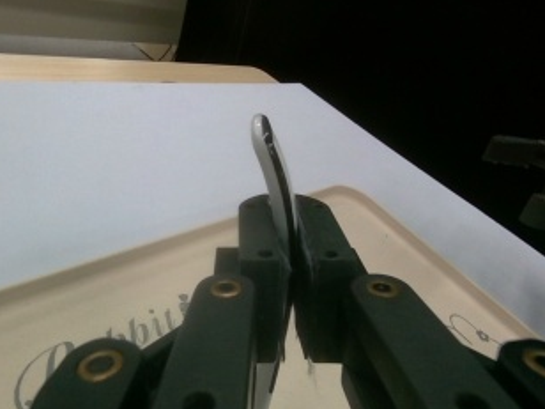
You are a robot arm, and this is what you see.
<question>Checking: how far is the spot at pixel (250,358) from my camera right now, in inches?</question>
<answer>Approximately 2.2 in.</answer>
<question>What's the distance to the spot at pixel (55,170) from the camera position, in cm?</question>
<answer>Approximately 27.4 cm.</answer>
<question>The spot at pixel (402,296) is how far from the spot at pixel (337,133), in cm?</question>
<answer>Approximately 50.4 cm.</answer>
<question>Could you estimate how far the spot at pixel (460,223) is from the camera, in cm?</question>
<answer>Approximately 48.9 cm.</answer>
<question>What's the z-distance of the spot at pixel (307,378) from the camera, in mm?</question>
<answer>Approximately 231 mm.</answer>
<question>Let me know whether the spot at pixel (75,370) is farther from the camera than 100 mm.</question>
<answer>No.</answer>
